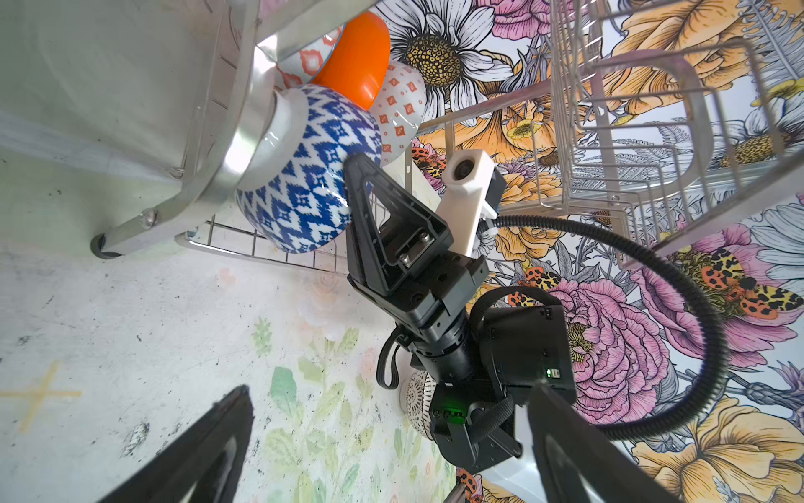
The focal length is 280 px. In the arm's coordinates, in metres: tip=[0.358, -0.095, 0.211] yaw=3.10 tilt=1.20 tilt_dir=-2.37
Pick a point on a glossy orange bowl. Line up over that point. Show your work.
Glossy orange bowl: at (356, 56)
Where the gripper would land: (125, 369)
Error right in the image ≈ 0.060 m
Error up in the image ≈ 0.230 m
Image right, in the arm's axes = (cos(yaw), sin(yaw)) = (cos(3.10), sin(3.10)) = (-0.999, 0.042)
Image up, in the arm's axes = (-sin(yaw), cos(yaw)) = (-0.042, -0.999)
Move = error right * image right + error up * image up = 0.060 * (-0.999, 0.042) + 0.230 * (-0.042, -0.999) = (-0.070, -0.227) m
Target = tip + move = (0.358, -0.095) + (-0.070, -0.227) = (0.288, -0.322) m
Distance to move = sqrt((-0.070)^2 + (-0.227)^2) = 0.238 m
Already lined up (within 0.02 m)? 0.238 >= 0.02, so no
